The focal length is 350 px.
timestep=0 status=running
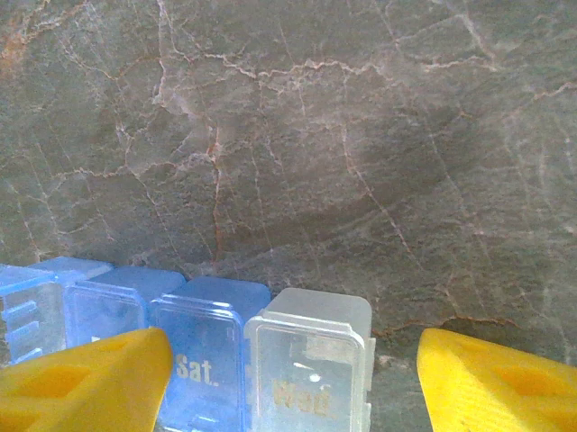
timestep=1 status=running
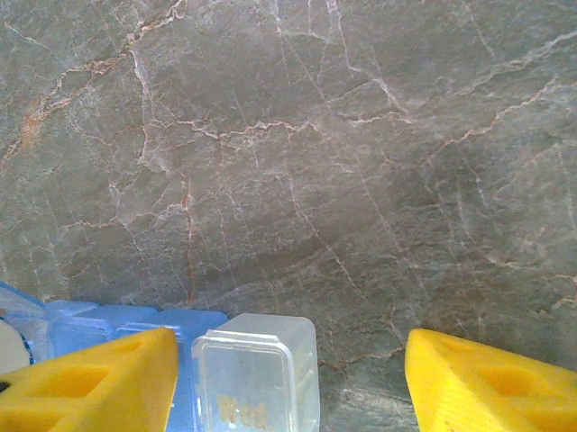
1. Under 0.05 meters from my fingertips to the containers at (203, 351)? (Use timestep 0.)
yes
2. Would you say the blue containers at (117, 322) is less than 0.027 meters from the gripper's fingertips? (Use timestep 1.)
no
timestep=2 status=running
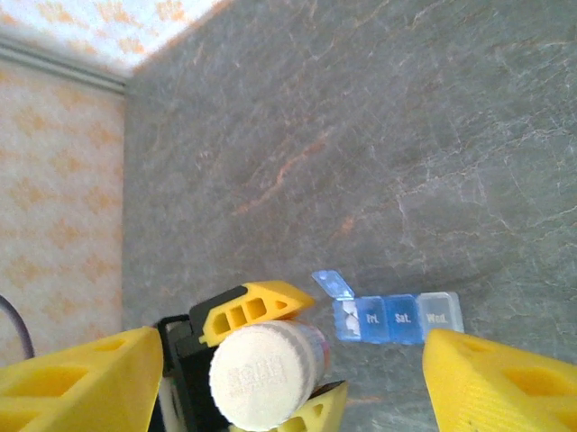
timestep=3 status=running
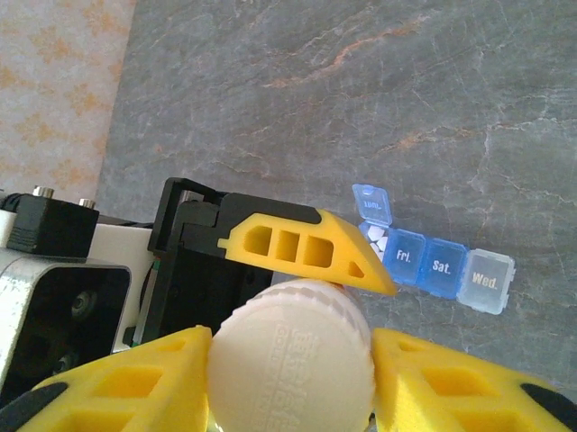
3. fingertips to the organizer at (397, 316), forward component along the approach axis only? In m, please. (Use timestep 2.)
approximately 0.162 meters
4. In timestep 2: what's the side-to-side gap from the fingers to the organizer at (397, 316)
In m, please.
right 0.089 meters
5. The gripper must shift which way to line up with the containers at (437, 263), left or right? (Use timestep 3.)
right
